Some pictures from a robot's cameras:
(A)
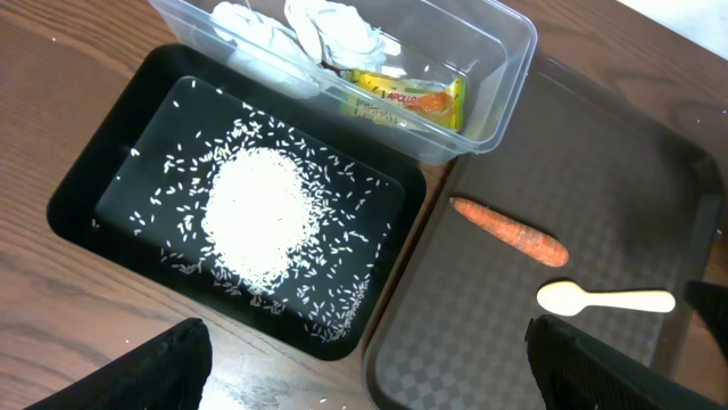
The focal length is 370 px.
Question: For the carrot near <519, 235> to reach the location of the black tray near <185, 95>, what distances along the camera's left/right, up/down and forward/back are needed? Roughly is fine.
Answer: Left 33 cm; up 14 cm; back 2 cm

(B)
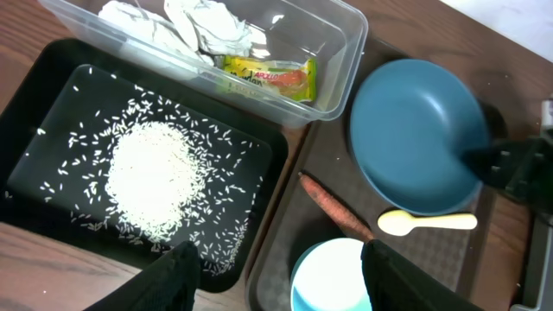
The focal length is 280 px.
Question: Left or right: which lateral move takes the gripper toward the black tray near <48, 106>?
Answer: Left

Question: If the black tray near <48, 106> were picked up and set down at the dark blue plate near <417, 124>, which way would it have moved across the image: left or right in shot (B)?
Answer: Right

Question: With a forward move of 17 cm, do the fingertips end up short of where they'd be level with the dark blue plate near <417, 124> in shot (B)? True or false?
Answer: True

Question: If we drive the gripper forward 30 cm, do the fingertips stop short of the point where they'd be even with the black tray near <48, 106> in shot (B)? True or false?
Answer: False

